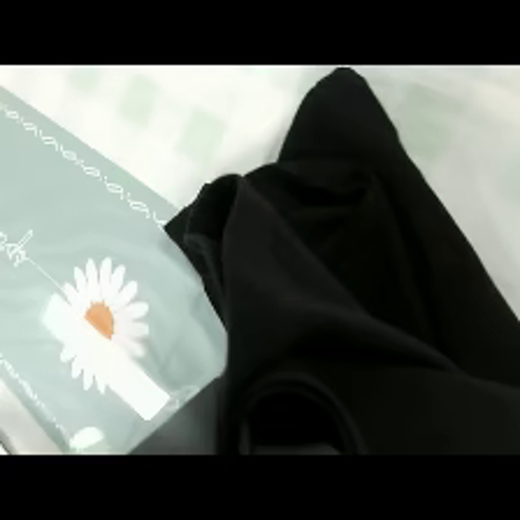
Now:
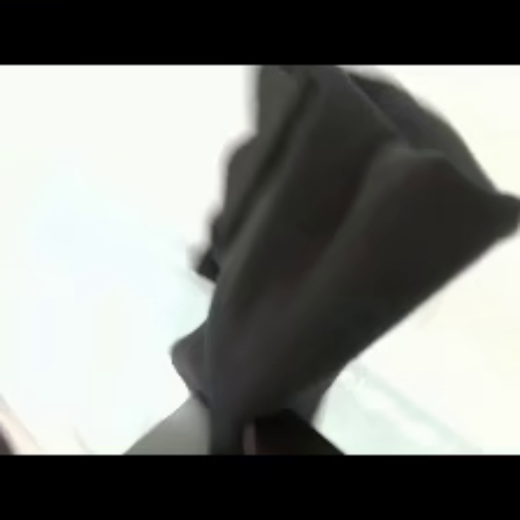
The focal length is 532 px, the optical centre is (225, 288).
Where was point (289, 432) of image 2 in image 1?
on the gripper
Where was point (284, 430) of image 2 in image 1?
on the gripper
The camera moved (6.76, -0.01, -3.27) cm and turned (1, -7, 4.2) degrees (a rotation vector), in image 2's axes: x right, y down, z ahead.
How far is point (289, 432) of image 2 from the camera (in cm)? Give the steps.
In image 1: it moves with the camera, so can't triangulate
Estimated depth ~ 14.2 cm
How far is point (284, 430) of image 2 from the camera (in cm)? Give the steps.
In image 1: it moves with the camera, so can't triangulate
Estimated depth ~ 14.3 cm
